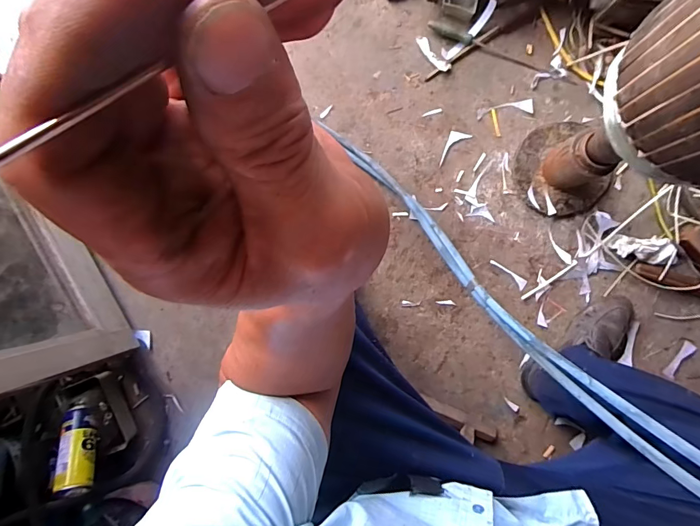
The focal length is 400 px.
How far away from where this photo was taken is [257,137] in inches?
3.35

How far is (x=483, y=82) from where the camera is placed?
0.882m

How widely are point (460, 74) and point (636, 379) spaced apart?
685 mm

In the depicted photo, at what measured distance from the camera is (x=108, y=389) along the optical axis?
896 mm

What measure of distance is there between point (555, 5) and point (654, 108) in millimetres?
599

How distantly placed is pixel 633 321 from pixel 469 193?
441mm

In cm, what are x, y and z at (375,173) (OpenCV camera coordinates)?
(5.6, -19.3, 87.1)

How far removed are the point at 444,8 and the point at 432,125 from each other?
247 mm

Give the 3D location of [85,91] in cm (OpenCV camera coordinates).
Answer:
(-4.4, -2.9, 6.7)

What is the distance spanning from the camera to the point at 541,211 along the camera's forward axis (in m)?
0.873

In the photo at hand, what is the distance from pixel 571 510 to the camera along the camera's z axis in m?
0.420

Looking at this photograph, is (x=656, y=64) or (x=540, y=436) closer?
(x=656, y=64)

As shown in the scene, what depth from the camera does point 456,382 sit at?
2.905 feet

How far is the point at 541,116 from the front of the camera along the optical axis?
34.64 inches

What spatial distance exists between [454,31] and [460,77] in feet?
0.307

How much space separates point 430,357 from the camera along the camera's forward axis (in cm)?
89.1

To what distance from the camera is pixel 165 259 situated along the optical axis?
9.4 cm

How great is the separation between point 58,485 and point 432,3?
1.238 m

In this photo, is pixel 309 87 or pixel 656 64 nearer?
pixel 656 64

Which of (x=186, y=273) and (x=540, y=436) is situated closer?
(x=186, y=273)

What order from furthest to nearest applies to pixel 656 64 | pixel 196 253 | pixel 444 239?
1. pixel 444 239
2. pixel 656 64
3. pixel 196 253

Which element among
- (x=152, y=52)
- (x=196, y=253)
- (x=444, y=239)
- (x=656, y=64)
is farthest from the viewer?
(x=444, y=239)

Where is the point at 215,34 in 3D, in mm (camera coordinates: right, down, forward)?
(-23, -39, 69)
